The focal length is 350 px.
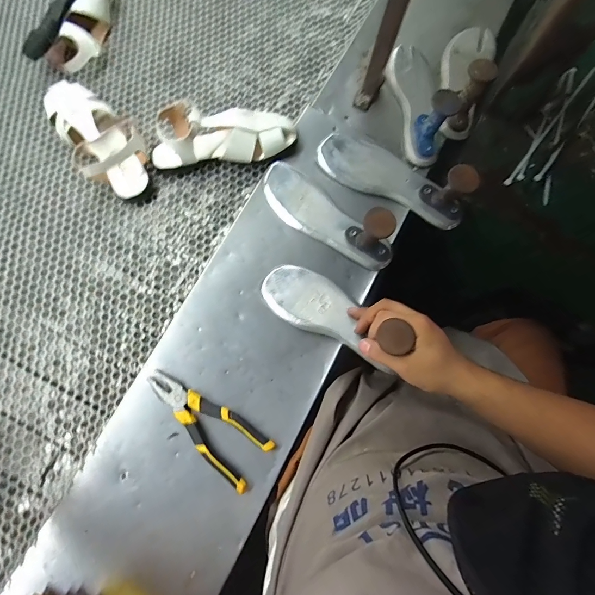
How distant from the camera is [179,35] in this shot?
2.273ft

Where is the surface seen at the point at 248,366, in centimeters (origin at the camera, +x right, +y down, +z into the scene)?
(-7.3, 10.3, 52.0)

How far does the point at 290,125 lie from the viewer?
0.590m

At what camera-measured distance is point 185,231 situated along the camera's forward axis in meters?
0.591

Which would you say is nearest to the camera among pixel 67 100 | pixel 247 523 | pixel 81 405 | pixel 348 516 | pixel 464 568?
pixel 464 568

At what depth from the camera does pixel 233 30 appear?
69.8 centimetres

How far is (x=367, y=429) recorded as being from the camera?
0.493 m

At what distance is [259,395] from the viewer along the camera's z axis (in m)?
0.512

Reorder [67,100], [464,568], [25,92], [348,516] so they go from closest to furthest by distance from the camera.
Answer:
[464,568]
[348,516]
[67,100]
[25,92]

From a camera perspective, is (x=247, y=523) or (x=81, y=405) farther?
(x=81, y=405)

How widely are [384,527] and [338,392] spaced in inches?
8.62

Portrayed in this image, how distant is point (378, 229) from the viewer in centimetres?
47.2

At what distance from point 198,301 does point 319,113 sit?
390mm

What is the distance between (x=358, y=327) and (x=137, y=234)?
39.8cm

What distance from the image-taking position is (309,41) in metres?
0.699

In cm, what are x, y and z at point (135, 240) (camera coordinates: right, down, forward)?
(-27.3, -9.5, 58.5)

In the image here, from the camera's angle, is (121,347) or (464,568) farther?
(121,347)

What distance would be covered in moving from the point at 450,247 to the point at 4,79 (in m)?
0.989

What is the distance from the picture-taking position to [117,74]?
666 millimetres

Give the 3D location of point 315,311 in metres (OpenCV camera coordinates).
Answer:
(0.027, 0.021, 0.526)

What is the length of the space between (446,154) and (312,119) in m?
0.278

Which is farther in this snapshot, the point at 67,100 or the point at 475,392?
the point at 67,100

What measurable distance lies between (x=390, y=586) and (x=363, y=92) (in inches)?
27.34
